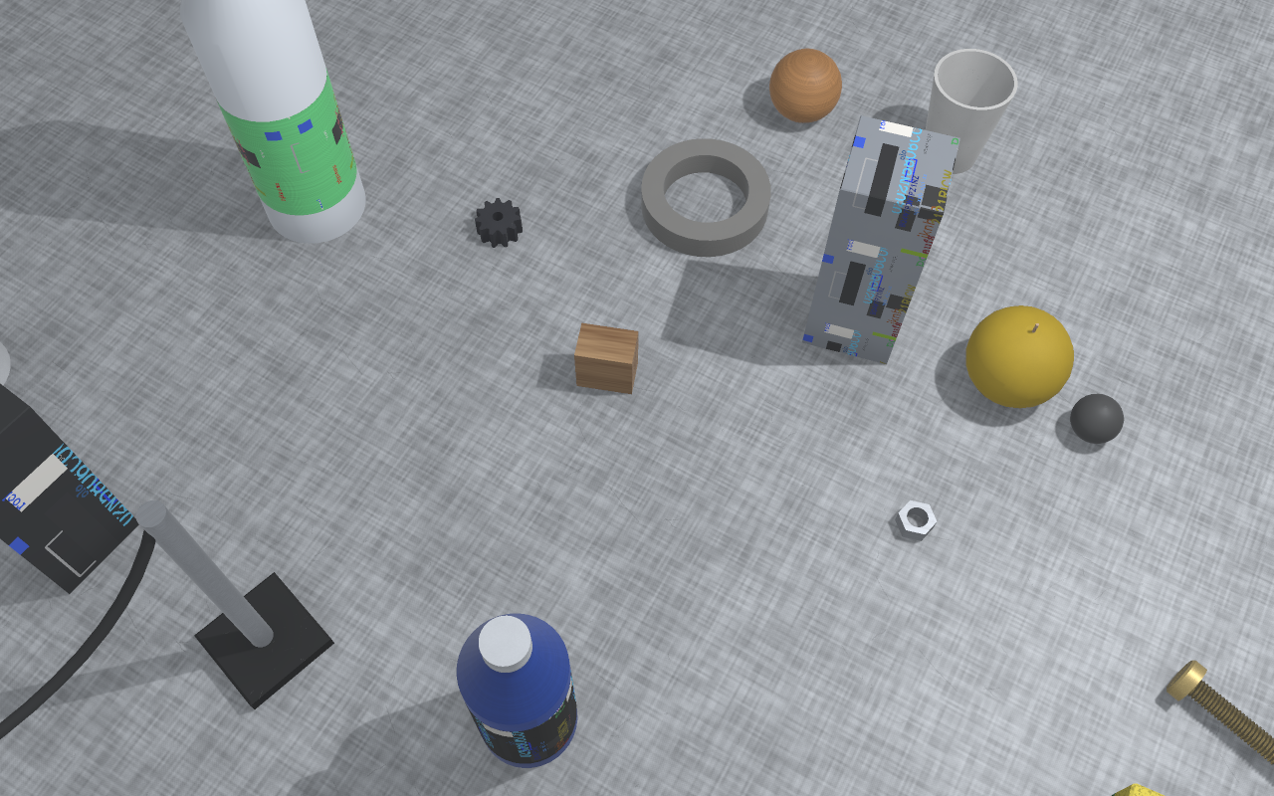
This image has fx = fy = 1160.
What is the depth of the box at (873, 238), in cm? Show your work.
Real size ≈ 7.1 cm
Opposite edges: (830, 228), (927, 252)
Size in the image = √((927 - 830)² + (252 - 228)²) = 100 px
Depth = focal length × real size / size in the image = 1160 × 7.1 / 100 = 82.4 cm
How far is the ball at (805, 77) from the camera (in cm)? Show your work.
Real size ≈ 6.5 cm
Opposite edges: (805, 49), (805, 122)
Size in the image = 122 - 49 = 73 px
Depth = focal length × real size / size in the image = 1160 × 6.5 / 73 = 103.3 cm
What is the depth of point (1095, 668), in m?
0.846
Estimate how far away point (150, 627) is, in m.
0.857
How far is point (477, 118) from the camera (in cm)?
109.9
